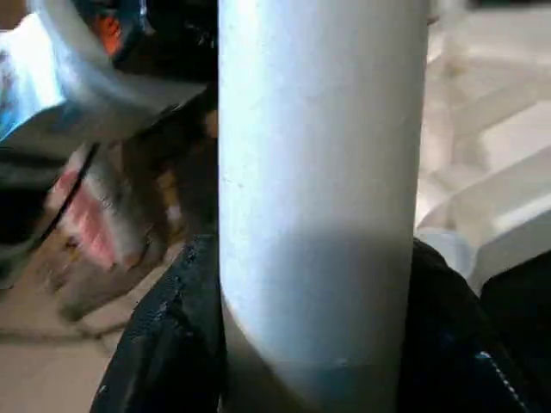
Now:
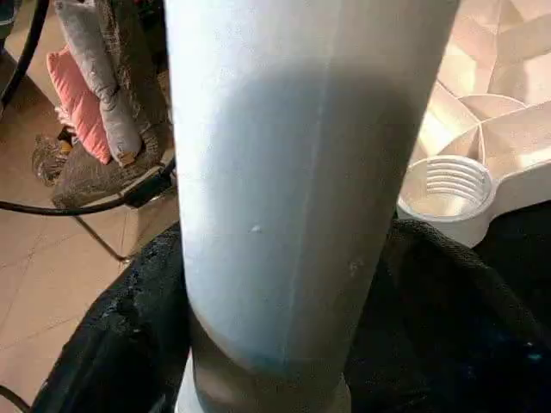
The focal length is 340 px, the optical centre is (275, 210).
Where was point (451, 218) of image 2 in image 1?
hidden
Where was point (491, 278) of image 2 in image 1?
on the gripper
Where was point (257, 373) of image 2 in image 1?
out of view
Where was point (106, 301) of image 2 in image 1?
on the gripper
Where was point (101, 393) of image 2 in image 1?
on the gripper
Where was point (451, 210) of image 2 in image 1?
hidden
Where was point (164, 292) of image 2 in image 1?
on the gripper
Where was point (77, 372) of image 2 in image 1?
on the gripper
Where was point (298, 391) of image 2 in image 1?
out of view
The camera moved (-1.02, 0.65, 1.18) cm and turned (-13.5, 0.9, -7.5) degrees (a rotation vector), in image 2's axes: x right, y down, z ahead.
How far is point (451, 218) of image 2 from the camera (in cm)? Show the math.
Same point in image 1: hidden, so can't triangulate
Estimated depth ≈ 18.5 cm
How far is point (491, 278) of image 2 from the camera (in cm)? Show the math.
Same point in image 1: it moves with the camera, so can't triangulate
Estimated depth ≈ 6.6 cm
